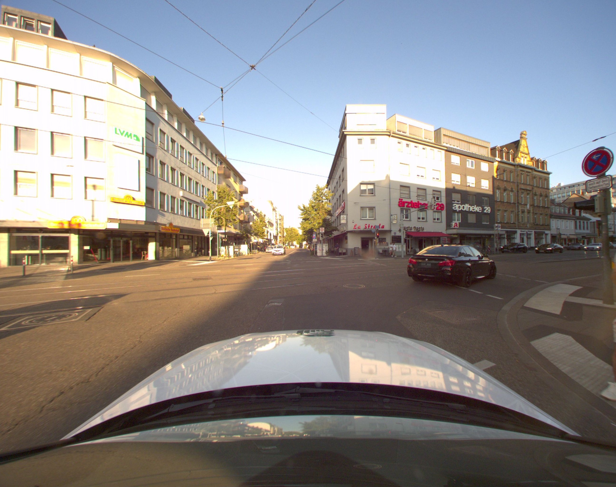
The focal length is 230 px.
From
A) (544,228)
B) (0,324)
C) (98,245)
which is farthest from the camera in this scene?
(544,228)

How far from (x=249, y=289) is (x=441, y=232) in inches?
1353

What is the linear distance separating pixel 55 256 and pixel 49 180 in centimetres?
716

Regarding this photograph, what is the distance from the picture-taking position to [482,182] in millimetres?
39093

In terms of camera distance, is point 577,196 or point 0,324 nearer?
point 0,324

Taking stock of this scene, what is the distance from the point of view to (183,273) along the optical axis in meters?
12.6

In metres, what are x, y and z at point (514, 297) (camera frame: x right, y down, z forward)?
(5.61, 1.51, 6.39)

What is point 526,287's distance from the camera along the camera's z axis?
7.72 m

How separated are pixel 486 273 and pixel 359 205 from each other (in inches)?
852

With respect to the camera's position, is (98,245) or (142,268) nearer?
(142,268)

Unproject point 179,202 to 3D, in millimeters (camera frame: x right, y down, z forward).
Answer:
(-14929, -4406, 25837)

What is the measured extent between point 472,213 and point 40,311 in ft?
152

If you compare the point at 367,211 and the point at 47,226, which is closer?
the point at 47,226

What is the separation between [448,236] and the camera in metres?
32.6

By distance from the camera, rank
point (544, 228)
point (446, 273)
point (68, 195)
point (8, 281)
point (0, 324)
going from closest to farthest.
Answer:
1. point (0, 324)
2. point (446, 273)
3. point (8, 281)
4. point (68, 195)
5. point (544, 228)

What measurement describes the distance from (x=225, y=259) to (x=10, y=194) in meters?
16.5

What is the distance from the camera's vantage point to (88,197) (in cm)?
1779

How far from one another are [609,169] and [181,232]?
1063 inches

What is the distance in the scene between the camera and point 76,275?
44.1 feet

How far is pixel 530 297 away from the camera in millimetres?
6226

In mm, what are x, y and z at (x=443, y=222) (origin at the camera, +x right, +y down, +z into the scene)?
(19834, -2985, 34827)

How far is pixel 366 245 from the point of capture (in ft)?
127

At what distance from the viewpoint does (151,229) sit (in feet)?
62.0
